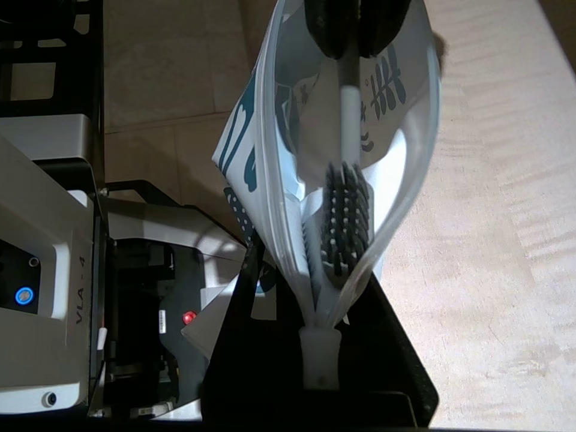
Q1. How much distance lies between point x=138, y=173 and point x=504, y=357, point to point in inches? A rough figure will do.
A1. 39 inches

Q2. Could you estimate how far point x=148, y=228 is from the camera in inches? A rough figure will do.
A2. 29 inches

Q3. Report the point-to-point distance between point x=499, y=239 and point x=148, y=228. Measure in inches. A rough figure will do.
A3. 25 inches

